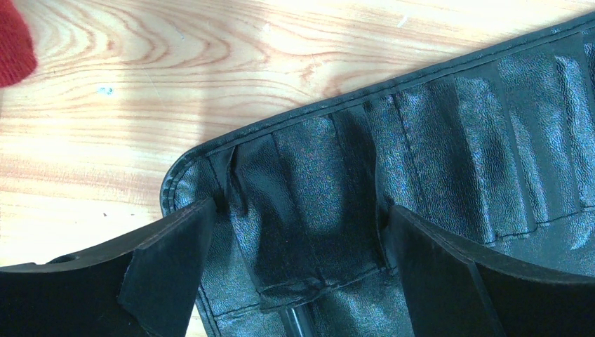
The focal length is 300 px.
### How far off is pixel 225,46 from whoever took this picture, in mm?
143 millimetres

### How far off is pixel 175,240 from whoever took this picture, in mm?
104 millimetres

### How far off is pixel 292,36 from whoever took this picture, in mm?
143 millimetres

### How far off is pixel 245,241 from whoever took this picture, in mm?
150 millimetres

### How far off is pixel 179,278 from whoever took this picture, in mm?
108 millimetres

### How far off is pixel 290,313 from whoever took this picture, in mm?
155 millimetres

